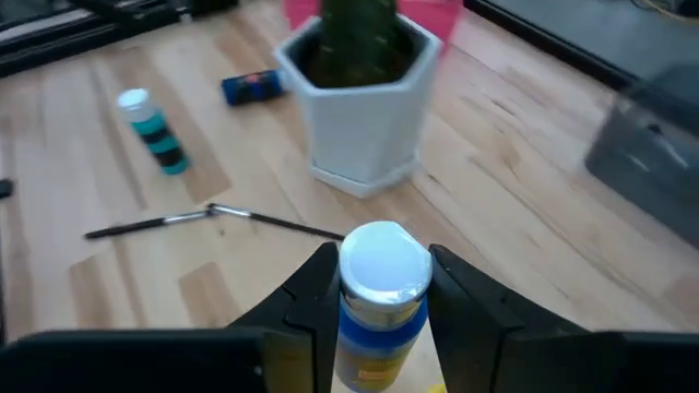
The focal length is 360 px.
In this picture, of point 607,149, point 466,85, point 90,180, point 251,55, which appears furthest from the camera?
point 251,55

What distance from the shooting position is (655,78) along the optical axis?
14.87 inches

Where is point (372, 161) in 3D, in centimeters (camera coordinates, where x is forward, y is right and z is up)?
(34.0, 2.3, 3.5)

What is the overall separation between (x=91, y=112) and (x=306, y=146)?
314 mm

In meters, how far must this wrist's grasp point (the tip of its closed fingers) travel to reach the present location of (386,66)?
0.23

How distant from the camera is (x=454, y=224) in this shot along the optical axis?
36.2cm

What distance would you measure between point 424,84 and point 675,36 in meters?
2.65

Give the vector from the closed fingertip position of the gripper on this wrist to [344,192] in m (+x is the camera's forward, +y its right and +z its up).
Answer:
(0.280, -0.016, 0.024)

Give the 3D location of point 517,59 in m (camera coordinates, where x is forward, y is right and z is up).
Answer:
(0.523, 0.249, 0.205)

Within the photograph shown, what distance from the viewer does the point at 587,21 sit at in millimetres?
2173

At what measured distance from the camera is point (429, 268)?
3.71 inches

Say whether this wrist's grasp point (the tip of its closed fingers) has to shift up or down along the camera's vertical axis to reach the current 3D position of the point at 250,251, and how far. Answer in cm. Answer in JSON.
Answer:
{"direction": "down", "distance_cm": 3.5}

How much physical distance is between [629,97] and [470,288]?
1.384 ft

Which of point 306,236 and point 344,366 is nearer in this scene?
point 344,366

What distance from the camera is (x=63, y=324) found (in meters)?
0.31

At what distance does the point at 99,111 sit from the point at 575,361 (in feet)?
1.96

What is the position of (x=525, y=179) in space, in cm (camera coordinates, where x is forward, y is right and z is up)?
(39.2, 19.6, 2.0)

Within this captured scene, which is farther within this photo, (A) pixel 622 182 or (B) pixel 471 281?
(A) pixel 622 182

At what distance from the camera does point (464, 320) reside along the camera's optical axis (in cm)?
7.3

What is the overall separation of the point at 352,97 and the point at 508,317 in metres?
0.24

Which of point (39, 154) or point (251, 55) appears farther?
point (251, 55)

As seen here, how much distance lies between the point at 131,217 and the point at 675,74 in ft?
1.99

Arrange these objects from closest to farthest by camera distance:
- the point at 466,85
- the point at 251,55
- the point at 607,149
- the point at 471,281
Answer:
the point at 471,281, the point at 607,149, the point at 466,85, the point at 251,55

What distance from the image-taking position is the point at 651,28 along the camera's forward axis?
6.882ft

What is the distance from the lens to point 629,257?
334mm

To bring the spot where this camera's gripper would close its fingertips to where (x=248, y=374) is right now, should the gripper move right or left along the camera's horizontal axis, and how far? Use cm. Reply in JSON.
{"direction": "left", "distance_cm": 2.1}

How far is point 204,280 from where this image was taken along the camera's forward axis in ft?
1.10
